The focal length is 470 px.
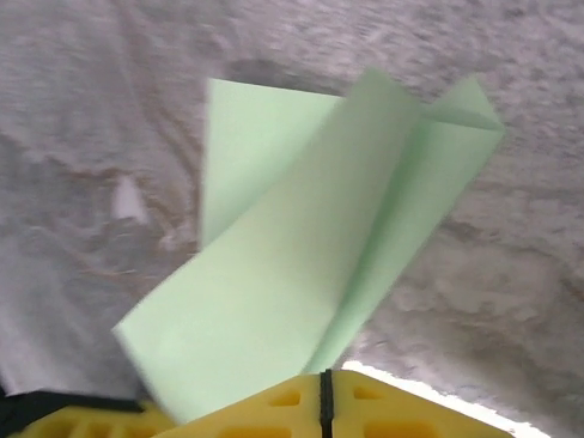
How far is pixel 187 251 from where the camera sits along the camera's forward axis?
0.520 feet

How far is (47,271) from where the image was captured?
23.4 centimetres

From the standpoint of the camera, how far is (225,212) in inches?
5.61

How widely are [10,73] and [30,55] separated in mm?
25

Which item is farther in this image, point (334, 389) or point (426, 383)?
point (426, 383)

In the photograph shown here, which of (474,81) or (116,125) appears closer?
(474,81)

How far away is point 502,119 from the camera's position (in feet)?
0.288

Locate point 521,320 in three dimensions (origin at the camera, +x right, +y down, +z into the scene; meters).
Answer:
(0.046, 0.020, 0.090)

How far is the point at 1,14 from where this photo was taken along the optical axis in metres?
0.230

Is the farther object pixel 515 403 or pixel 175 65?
pixel 175 65

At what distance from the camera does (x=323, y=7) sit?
0.366 ft

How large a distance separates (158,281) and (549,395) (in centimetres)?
13.0

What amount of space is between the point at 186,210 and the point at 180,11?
0.062 m

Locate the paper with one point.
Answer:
[298,278]

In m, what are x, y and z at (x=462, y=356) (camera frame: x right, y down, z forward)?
(0.037, 0.030, 0.099)

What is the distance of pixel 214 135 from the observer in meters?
0.142

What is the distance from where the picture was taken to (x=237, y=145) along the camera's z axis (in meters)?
0.136

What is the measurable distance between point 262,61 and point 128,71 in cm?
6.5
